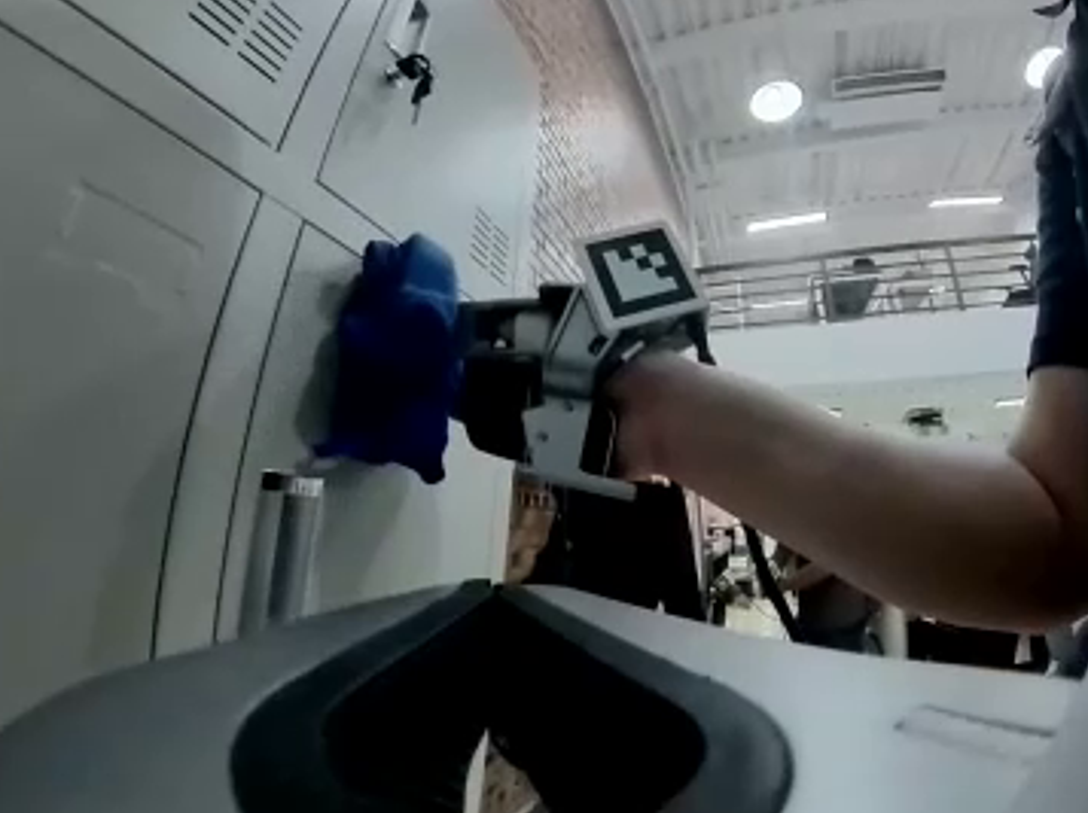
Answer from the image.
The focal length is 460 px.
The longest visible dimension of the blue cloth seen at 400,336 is 0.5 feet.
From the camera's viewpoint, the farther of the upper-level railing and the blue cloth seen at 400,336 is the upper-level railing.
